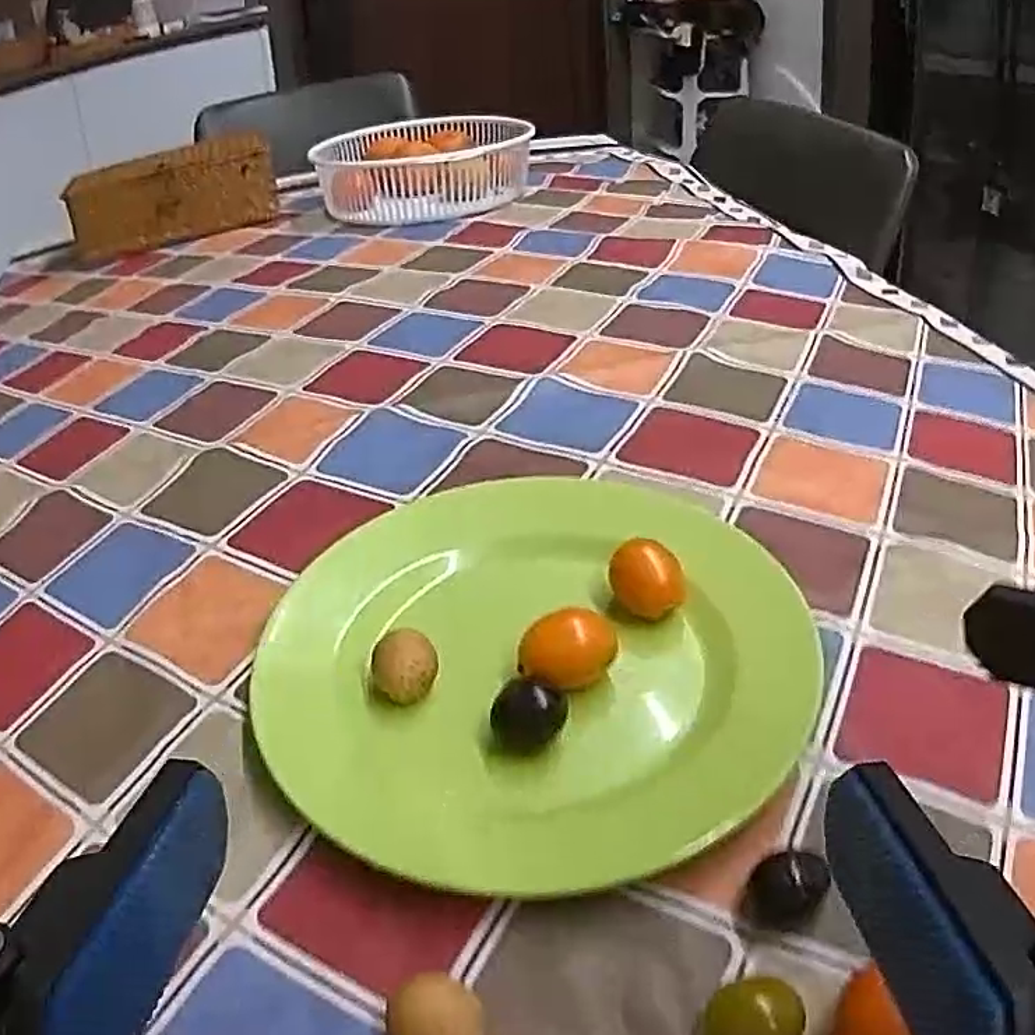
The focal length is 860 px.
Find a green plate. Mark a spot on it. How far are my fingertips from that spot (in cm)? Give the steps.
Where the fingertips would meet: pixel (524, 764), depth: about 13.1 cm
Green plate: pixel (671, 753), depth: about 30.0 cm
Ahead = object depth - fingertip depth = 30.0 - 13.1 = 16.9 cm
Right of the fingertips: about 5.2 cm
Down from the fingertips: about 4.2 cm
Total distance = sqrt(ahead^2 + right^2 + down^2) = sqrt(16.9^2 + 5.2^2 + 4.2^2) = 18.2 cm
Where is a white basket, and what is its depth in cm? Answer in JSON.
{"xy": [468, 180], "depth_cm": 89.2}
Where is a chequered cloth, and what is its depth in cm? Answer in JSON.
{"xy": [34, 602], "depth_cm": 39.7}
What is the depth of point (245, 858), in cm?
27.8
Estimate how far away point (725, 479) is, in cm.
44.5
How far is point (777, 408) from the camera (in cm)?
50.4
